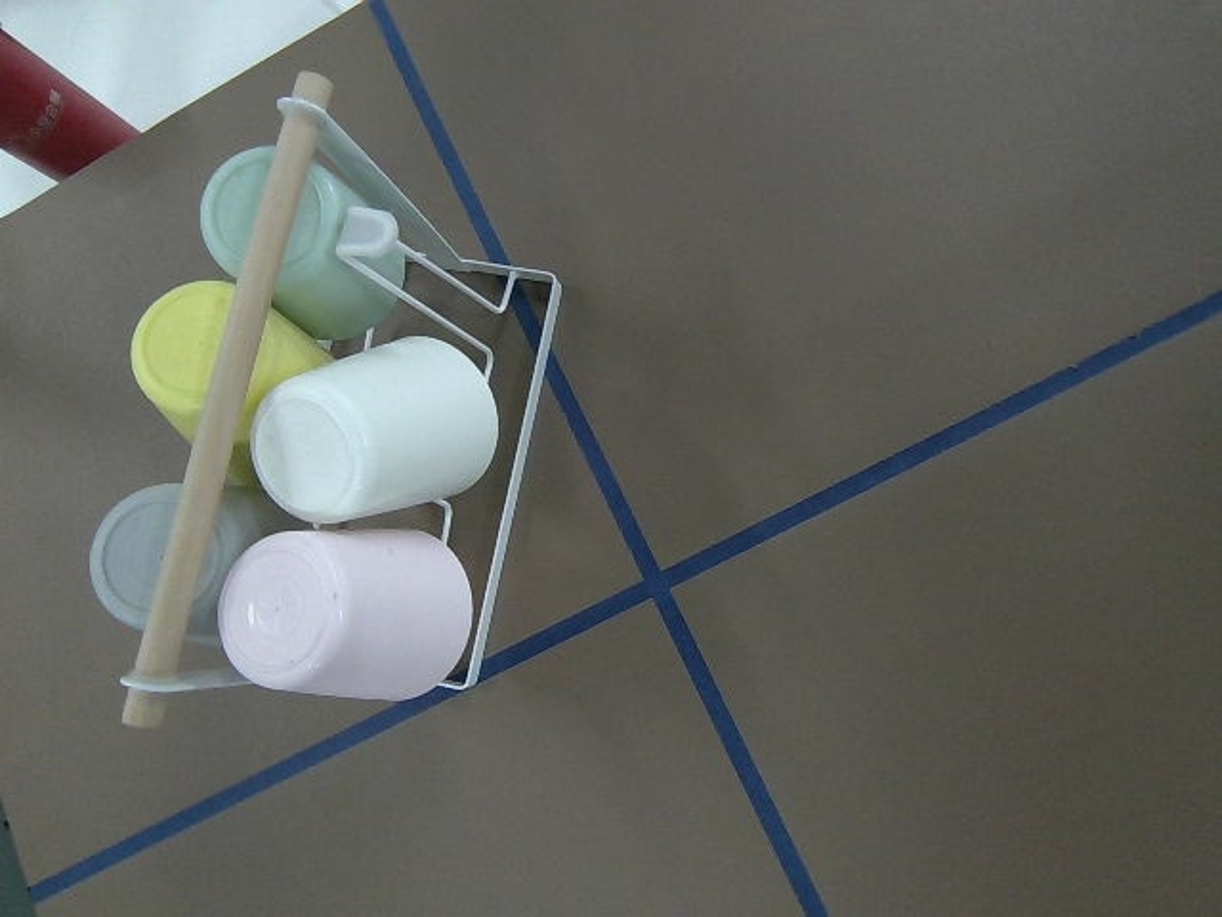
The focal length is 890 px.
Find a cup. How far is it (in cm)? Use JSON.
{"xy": [379, 430], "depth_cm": 33.5}
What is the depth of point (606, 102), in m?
0.508
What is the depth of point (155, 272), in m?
0.547
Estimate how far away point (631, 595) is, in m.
0.462
